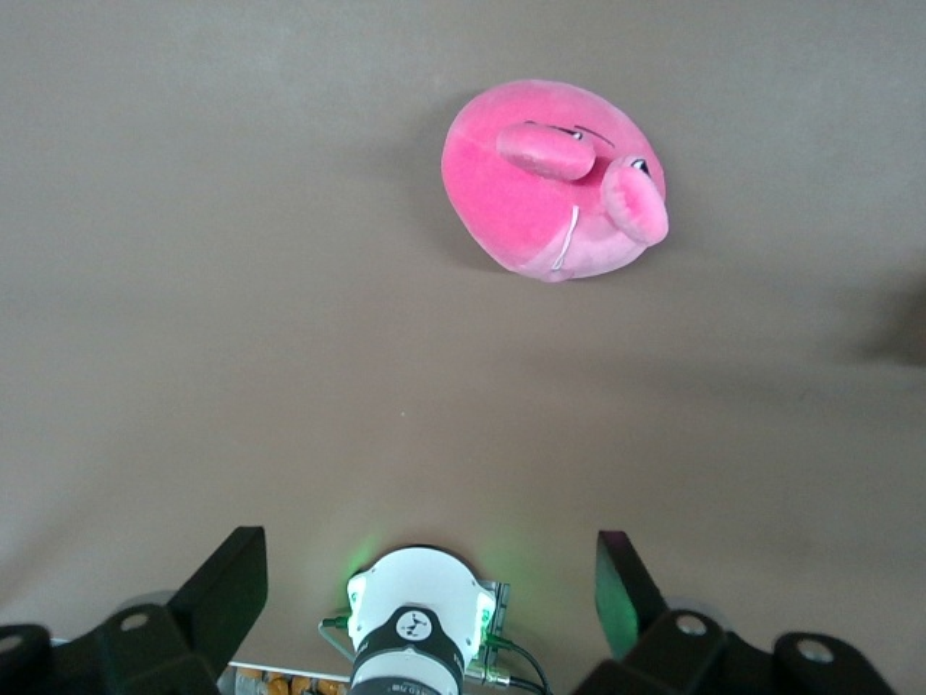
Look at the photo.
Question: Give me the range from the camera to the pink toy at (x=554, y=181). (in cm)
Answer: 38.4 centimetres

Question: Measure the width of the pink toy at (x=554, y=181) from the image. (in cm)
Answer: 14.9 centimetres

